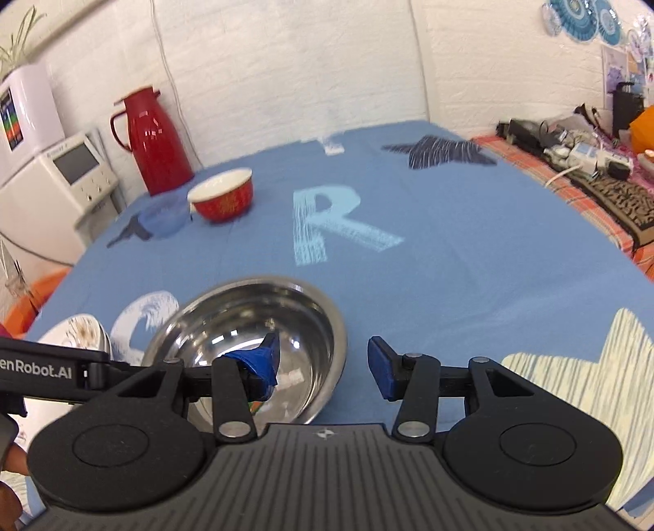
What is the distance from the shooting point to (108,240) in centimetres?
54.6

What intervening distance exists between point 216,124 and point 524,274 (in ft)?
2.626

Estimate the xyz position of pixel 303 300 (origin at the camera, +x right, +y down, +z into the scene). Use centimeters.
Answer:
(-1.4, 2.1, 18.7)

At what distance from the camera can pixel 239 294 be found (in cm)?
20.4

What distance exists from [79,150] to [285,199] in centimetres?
70.5

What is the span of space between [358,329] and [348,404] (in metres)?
0.066

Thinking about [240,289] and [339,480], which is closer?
[339,480]

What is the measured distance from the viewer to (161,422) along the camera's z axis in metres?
0.052

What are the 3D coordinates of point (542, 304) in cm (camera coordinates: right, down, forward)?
(17.9, 3.1, 20.6)

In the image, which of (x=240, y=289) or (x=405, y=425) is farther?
(x=240, y=289)

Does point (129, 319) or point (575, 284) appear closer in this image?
point (575, 284)

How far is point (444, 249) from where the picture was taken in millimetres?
288

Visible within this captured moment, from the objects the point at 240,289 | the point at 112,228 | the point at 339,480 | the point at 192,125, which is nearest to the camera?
the point at 339,480

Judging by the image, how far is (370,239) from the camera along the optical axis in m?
0.329

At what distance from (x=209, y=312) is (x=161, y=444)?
162mm

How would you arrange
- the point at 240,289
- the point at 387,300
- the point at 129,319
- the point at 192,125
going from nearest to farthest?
the point at 240,289 < the point at 387,300 < the point at 129,319 < the point at 192,125

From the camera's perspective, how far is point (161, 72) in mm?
618

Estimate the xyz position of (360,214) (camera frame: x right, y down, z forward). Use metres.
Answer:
(0.042, -0.065, 0.378)

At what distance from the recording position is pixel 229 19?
1.854 ft

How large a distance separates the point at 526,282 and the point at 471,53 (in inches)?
31.22

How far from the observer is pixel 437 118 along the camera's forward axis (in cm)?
77.1

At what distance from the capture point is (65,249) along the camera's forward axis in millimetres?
633

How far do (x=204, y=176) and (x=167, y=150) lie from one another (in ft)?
0.416
